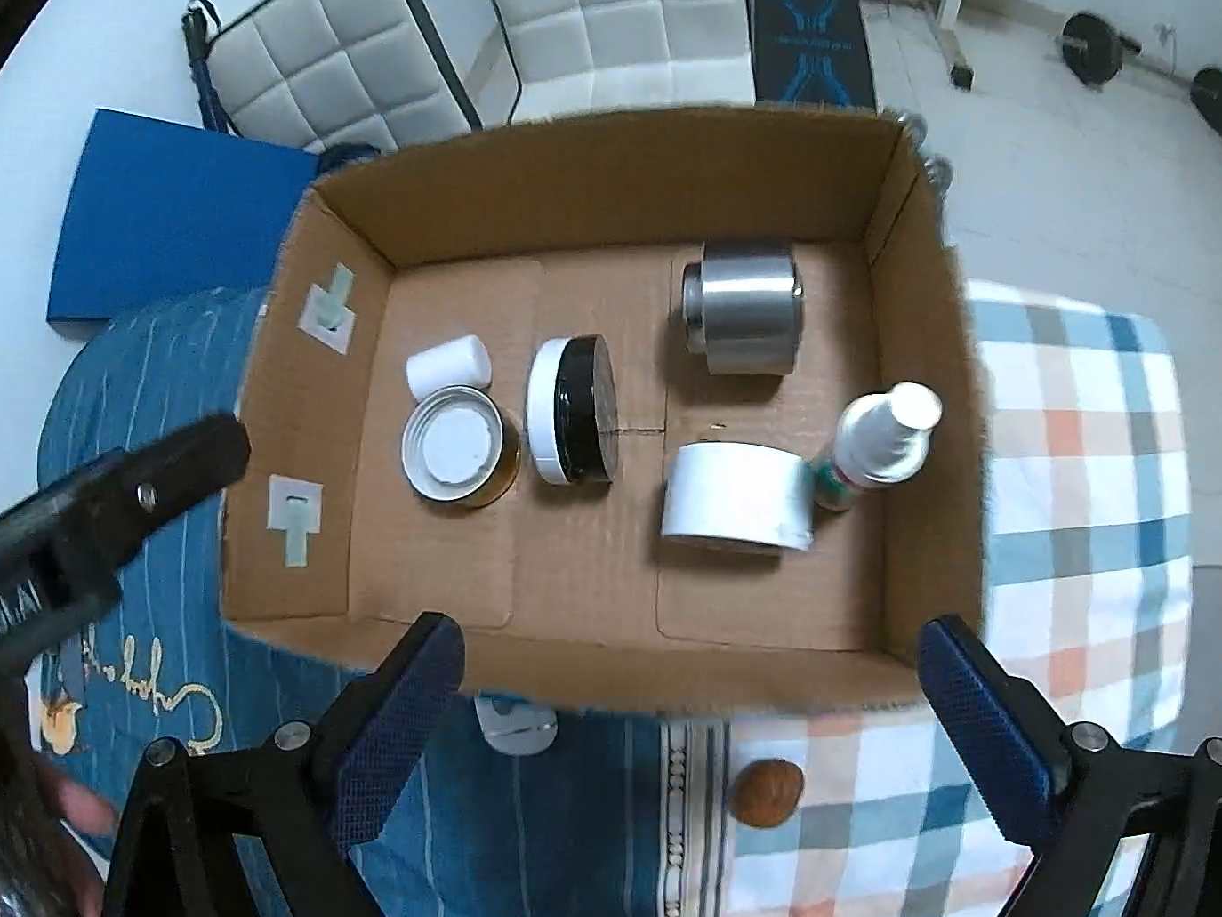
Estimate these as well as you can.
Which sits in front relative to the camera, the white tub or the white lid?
white tub
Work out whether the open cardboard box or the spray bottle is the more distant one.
open cardboard box
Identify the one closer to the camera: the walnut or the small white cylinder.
walnut
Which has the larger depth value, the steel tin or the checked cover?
checked cover
